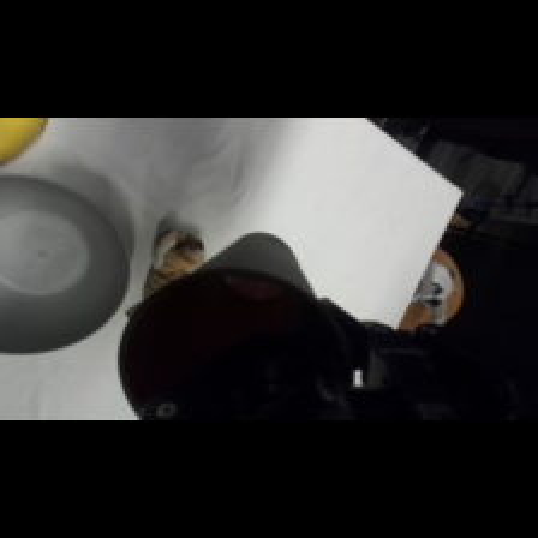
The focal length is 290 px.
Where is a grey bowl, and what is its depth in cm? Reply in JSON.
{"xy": [63, 267], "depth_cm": 32.7}
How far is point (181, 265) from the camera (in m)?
0.340
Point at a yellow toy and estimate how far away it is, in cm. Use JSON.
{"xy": [15, 133], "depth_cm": 26.3}
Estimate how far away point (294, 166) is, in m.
0.422
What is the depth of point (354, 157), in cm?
46.4
